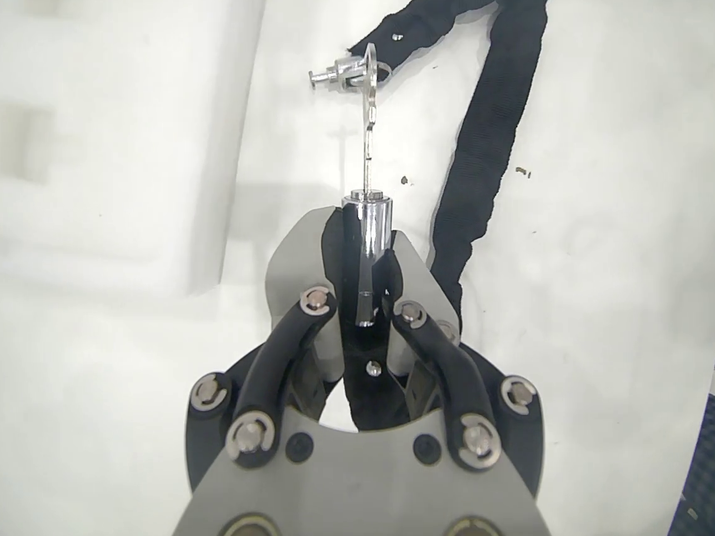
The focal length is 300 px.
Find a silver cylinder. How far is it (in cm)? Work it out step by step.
Pixel: (370, 208)
Edge pixels: (367, 192), (367, 326)
Apparent size = 326 - 192 = 134 px
True size: about 4.9 cm
Distance from the camera = focal length * true size / apparent size = 300 * 4.9 / 134 = 11.0 cm
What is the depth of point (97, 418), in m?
0.184
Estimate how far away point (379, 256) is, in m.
0.106
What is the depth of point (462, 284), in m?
0.203
